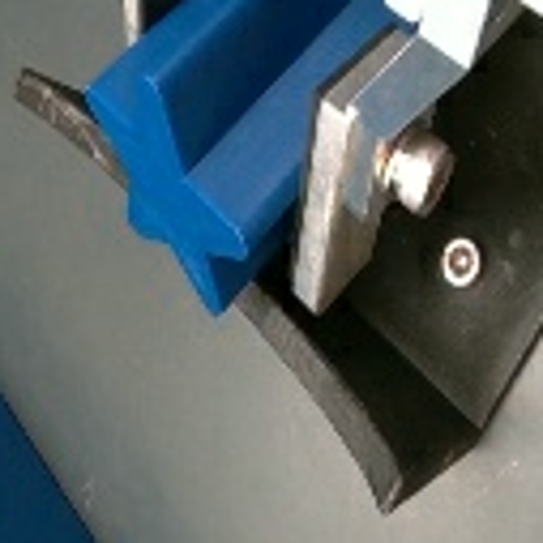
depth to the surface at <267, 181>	12.9 cm
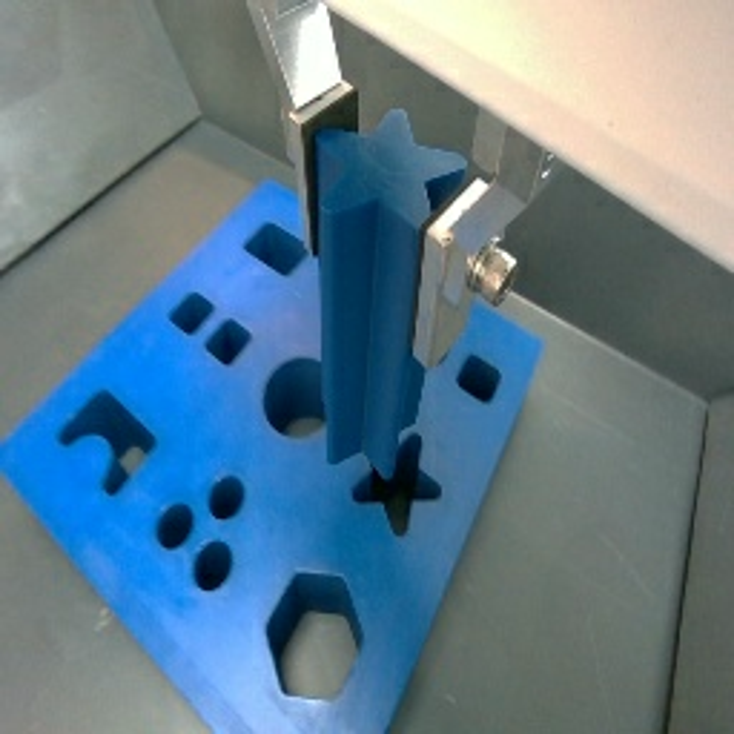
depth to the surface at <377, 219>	12.1 cm
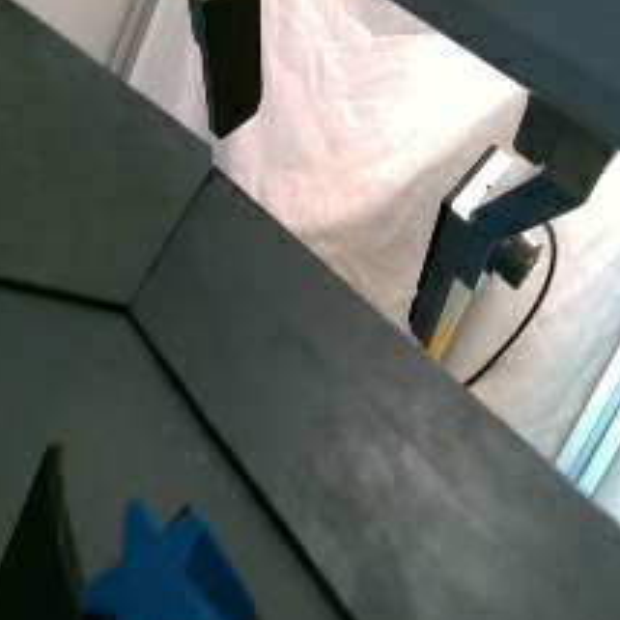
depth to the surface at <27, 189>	40.3 cm
